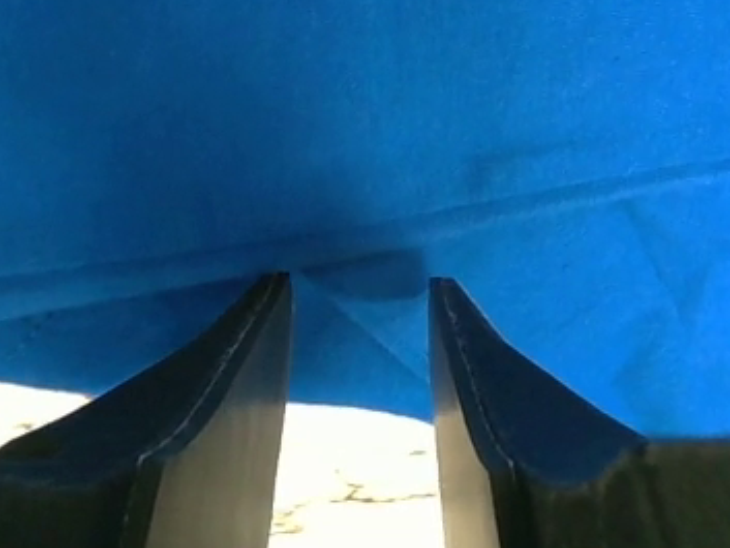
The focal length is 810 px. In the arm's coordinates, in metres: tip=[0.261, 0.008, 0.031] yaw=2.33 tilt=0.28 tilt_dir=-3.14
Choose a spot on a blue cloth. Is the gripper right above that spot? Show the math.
Blue cloth: pixel (617, 7)
Where the gripper would land: (354, 269)
Gap right in the picture ~ 0.045 m
Gap up in the picture ~ 0.048 m
Picture right, in the arm's axes = (cos(yaw), sin(yaw)) = (cos(2.33), sin(2.33)) = (-0.688, 0.725)
Picture up, in the arm's axes = (-sin(yaw), cos(yaw)) = (-0.725, -0.688)
Move = gap right * picture right + gap up * picture up = 0.045 * (-0.688, 0.725) + 0.048 * (-0.725, -0.688) = (-0.066, 0.000) m
New position = tip + move = (0.261, 0.008) + (-0.066, 0.000) = (0.195, 0.008) m
Distance to move = sqrt((-0.066)**2 + 0.000**2) = 0.066 m
Lined up (within 0.02 m)? 0.066 >= 0.02, so no
